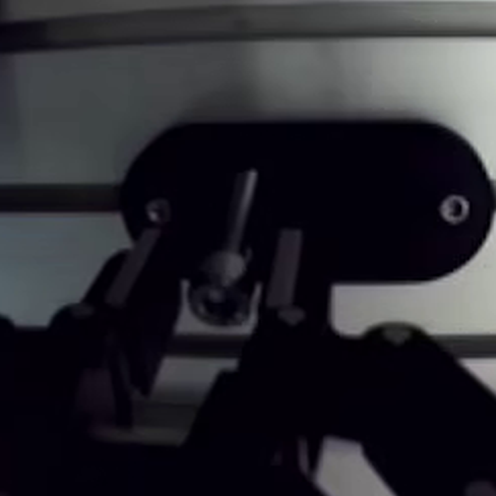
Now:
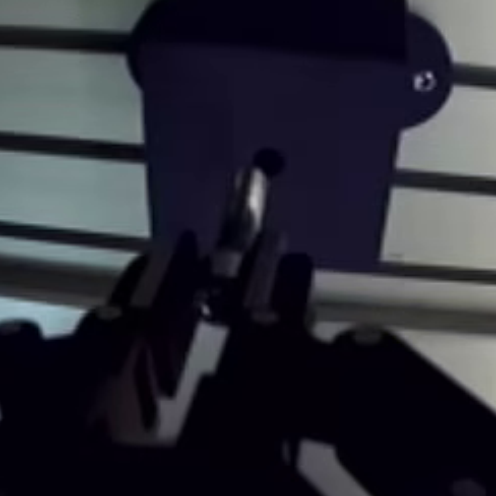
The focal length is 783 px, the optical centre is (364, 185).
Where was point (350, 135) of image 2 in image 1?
out of view
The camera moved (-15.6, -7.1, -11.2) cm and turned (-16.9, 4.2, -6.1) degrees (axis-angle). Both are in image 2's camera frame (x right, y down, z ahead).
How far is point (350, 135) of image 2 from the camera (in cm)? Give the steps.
Match in image 1: out of view, so can't triangulate
Depth by eye ≈ 22.1 cm
